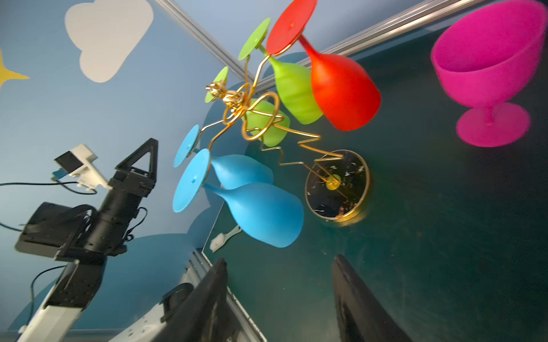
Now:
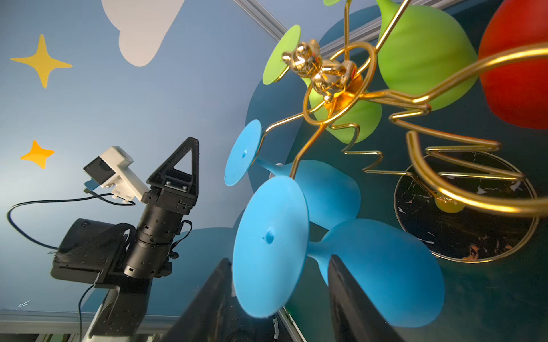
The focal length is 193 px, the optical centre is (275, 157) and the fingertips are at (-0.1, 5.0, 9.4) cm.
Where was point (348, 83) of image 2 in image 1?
[244, 103]
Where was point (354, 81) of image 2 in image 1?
[248, 101]
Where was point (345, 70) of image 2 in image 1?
[240, 96]
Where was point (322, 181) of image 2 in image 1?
[245, 165]
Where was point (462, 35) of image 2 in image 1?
[310, 81]
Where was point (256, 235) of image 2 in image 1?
[187, 182]
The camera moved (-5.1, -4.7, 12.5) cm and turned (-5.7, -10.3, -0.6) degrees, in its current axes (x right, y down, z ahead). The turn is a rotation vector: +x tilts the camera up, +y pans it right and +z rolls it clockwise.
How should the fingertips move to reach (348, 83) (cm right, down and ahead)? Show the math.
In image 1: (244, 103)
Lens distortion: small
Without the rotation = (244, 103) rotated by (5.7, 10.3, 0.6) degrees = (279, 82)
Shift in x = 279 − 348 = -69 px
Pixels from centre = 279 − 275 = 4 px
Depth = (focal length × move right − pixels from centre × move ahead) ÷ shift = (193 × (-5.1) − 4 × 12.5) ÷ (-69) = (-984.3 − 50) ÷ (-69) = -1034.3 ÷ (-69) = 15.0 cm
Right of the camera ≈ 5.6 cm
Down from the camera ≈ -5.3 cm
From the fingertips = (right, down, depth) − fingertips = (5.6, -5.3, 15.0) − (-0.1, 5.0, 9.4) = (5.7, -10.3, 5.6) cm
Between the fingers? no
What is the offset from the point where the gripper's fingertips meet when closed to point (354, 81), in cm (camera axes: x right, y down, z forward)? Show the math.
In image 1: (248, 101)
Lens distortion: small
Without the rotation = (248, 101) rotated by (5.7, 10.3, 0.6) degrees = (283, 80)
Shift in x = 283 − 354 = -71 px
Pixels from centre = 283 − 275 = 8 px
Depth = (focal length × move right − pixels from centre × move ahead) ÷ shift = (193 × (-5.1) − 8 × 12.5) ÷ (-71) = (-984.3 − 100) ÷ (-71) = -1084.3 ÷ (-71) = 15.3 cm
Right of the camera ≈ 6.2 cm
Down from the camera ≈ -5.6 cm
From the fingertips = (right, down, depth) − fingertips = (6.2, -5.6, 15.3) − (-0.1, 5.0, 9.4) = (6.3, -10.6, 5.9) cm
Between the fingers? no
